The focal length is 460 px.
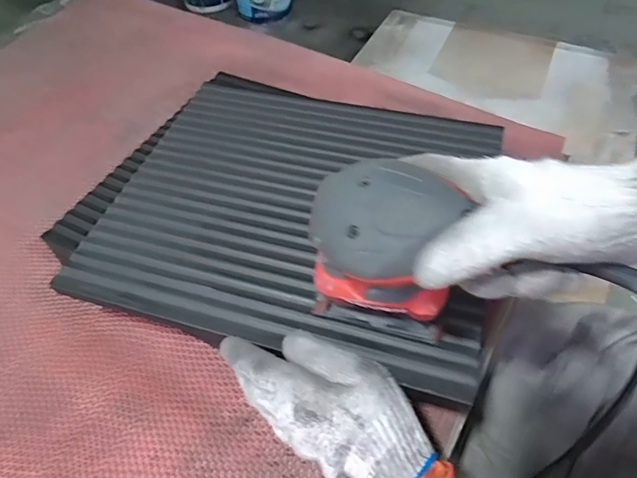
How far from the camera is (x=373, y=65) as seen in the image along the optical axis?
170.2 centimetres

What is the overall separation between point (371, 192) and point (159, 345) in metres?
0.289

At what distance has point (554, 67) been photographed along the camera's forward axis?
5.152 feet

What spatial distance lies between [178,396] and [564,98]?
156.3 centimetres

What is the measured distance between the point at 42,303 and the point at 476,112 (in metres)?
0.595

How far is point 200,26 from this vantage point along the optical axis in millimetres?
792

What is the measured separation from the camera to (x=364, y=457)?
0.307 metres

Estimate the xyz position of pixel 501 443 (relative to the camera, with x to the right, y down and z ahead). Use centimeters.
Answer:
(19.6, 22.0, 49.5)

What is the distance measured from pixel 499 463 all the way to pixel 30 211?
602 mm

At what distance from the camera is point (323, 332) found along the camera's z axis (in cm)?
36.7

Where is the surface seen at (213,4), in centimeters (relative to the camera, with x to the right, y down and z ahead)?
(-47.0, -105.2, 207.4)

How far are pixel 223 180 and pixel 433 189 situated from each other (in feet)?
0.881

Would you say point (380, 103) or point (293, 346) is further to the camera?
point (380, 103)

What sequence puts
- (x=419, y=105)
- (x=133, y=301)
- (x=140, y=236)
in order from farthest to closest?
(x=419, y=105), (x=140, y=236), (x=133, y=301)

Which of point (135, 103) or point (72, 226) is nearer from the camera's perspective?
point (72, 226)

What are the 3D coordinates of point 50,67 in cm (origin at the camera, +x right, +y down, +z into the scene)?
(-43.1, -27.7, 74.4)

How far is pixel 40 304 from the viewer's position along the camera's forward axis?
1.586ft

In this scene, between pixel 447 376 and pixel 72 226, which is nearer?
pixel 447 376

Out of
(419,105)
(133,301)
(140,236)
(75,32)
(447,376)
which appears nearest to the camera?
(447,376)

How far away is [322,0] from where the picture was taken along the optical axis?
207.2 centimetres

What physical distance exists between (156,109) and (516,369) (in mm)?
580

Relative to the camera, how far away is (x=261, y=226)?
439 mm

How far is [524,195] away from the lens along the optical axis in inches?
9.55
